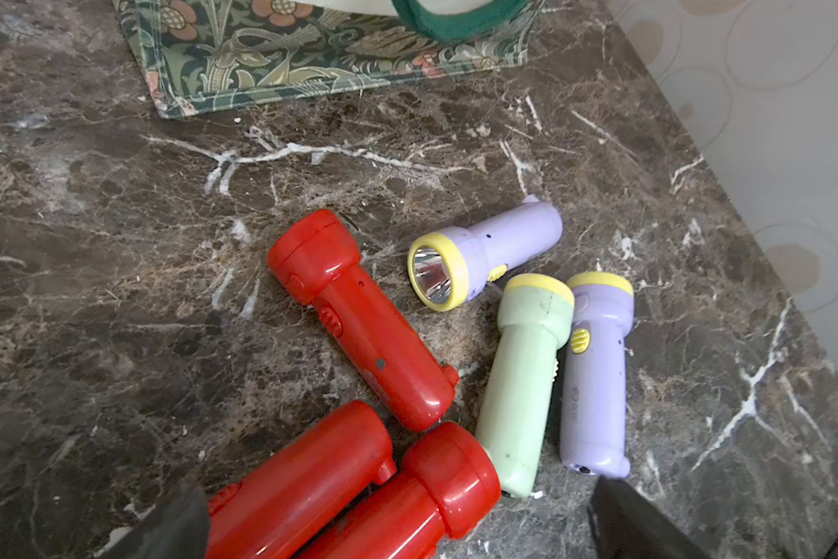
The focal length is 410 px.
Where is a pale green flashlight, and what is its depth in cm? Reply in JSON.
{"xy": [537, 298], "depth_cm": 25.5}
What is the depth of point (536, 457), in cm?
22.4
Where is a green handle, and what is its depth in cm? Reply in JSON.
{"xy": [451, 27], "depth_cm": 22.6}
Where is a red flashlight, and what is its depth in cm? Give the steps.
Location: (316, 254)
Edges: (291, 228), (443, 413)
Span in the image = sqrt((443 - 291)^2 + (413 - 228)^2) = 239 px
Physical span: about 11.9 cm
Distance from the camera = focal length * physical span / span in the image = 410 * 11.9 / 239 = 20.4 cm
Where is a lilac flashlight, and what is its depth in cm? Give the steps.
Location: (590, 423)
Edges: (594, 474), (599, 272)
Span in the image = sqrt((599 - 594)^2 + (474 - 272)^2) = 202 px
Physical span: about 12.1 cm
Distance from the camera = focal length * physical span / span in the image = 410 * 12.1 / 202 = 24.6 cm
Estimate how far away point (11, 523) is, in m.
0.164
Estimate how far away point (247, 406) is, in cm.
21.1
